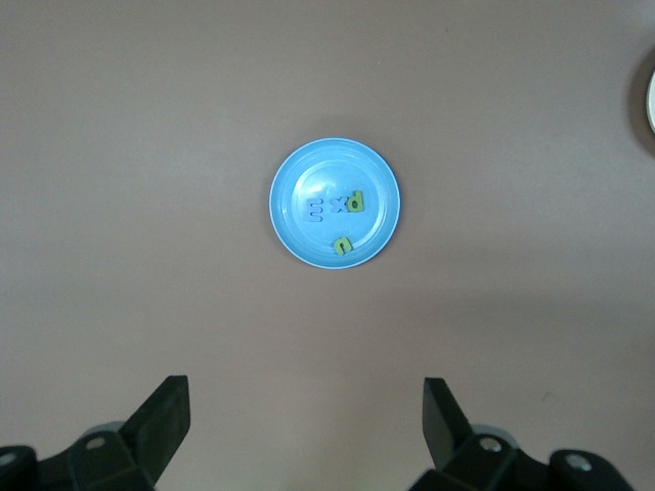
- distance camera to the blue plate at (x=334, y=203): 0.622 m
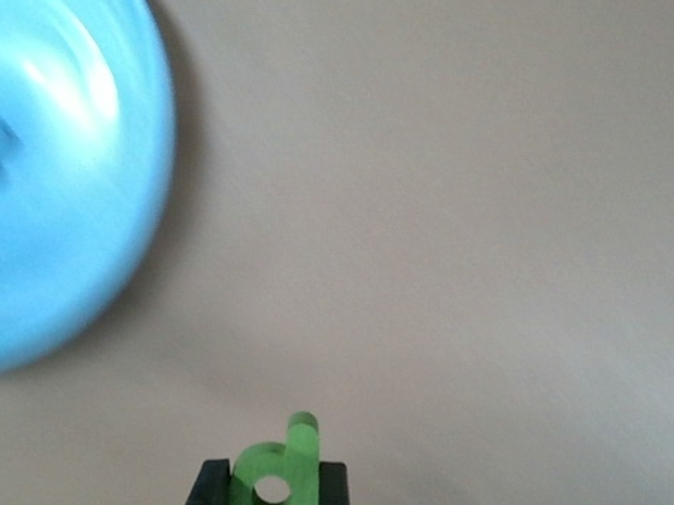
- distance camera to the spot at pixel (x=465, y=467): 0.233 m
